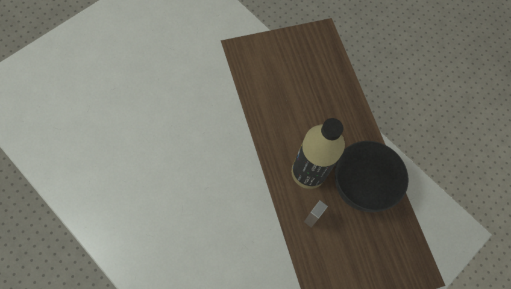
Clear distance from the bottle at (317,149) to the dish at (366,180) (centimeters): 0.5
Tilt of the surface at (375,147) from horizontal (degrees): 78
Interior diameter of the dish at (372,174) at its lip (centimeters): 12.2
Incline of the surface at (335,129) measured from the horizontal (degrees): 0
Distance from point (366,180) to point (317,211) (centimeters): 14.0
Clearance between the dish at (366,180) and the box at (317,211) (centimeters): 3.9
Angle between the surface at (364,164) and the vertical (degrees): 90
